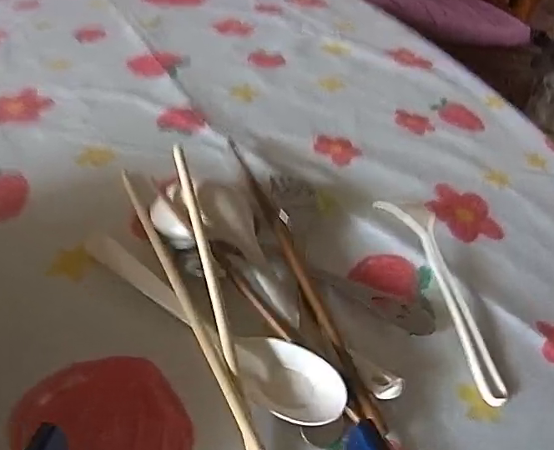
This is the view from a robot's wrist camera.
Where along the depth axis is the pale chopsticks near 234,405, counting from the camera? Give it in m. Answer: 0.193 metres from the camera.
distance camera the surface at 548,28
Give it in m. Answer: That's 1.326 metres.
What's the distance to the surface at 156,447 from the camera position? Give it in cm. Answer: The depth is 18.8 centimetres.
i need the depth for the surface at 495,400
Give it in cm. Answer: Approximately 22.8 centimetres.
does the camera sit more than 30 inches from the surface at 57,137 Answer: no
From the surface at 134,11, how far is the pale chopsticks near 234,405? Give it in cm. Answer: Looks like 45.9 centimetres.
